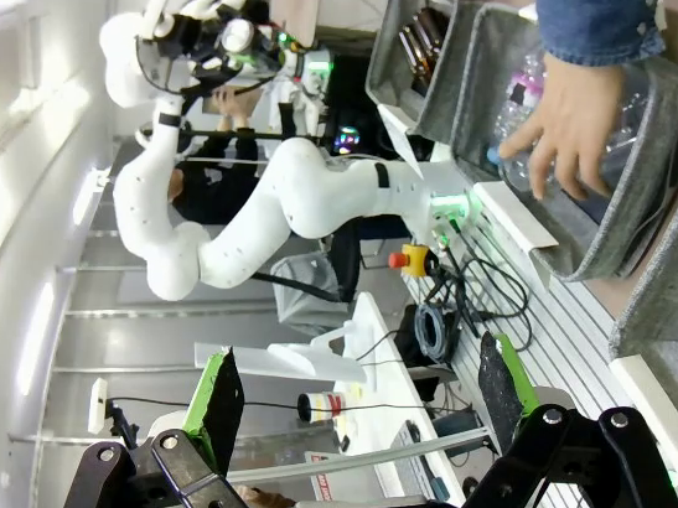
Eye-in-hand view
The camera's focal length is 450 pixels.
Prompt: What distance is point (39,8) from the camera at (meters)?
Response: 2.60 metres.

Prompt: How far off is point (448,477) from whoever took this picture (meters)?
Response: 0.79 metres.

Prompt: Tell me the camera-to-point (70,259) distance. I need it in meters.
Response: 3.57 metres.

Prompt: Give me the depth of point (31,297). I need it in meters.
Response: 2.81 metres.

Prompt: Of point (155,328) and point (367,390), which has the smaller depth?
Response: Point (367,390).

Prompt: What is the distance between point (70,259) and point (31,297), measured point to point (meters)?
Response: 0.82 metres.

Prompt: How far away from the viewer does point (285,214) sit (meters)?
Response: 0.87 metres.

